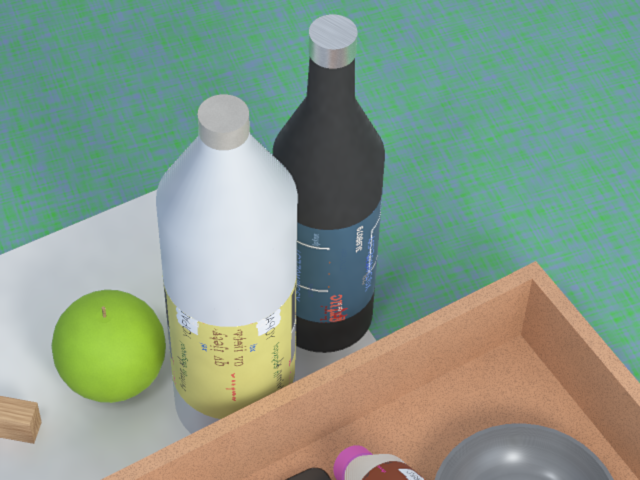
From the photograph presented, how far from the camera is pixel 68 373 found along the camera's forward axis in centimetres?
116.9

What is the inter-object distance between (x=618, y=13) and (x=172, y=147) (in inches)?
16.46

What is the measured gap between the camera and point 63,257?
50.80 inches

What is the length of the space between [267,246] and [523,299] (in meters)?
0.270

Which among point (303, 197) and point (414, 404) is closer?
point (303, 197)

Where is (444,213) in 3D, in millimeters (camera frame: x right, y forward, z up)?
(100, 1327, 21)

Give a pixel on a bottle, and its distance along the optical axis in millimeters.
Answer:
(333, 194), 1093 millimeters

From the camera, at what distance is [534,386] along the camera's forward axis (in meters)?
1.223

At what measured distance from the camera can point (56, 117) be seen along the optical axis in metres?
1.381

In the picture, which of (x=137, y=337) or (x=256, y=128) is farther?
(x=256, y=128)

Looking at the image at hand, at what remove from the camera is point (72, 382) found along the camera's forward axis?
46.17 inches

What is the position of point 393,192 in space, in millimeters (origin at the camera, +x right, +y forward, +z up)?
(59, 1339, 38)

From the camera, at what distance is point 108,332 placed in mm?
1160

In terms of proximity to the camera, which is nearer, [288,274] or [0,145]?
[288,274]

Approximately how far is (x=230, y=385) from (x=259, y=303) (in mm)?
91

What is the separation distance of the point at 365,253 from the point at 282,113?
26.1cm

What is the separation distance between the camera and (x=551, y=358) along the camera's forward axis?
1221 mm

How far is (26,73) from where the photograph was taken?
55.53 inches
